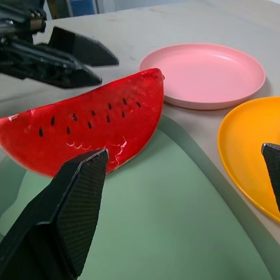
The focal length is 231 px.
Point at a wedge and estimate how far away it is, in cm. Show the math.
Position in the image: (80, 125)
Edges: (11, 157), (162, 110)
Apparent size = sqrt((162 - 11)^2 + (157 - 110)^2) = 158 px
True size ≈ 14.2 cm
Depth = focal length * true size / apparent size = 231 * 14.2 / 158 = 20.8 cm
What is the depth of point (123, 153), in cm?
23.0
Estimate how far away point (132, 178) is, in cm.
22.3
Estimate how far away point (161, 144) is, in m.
0.26
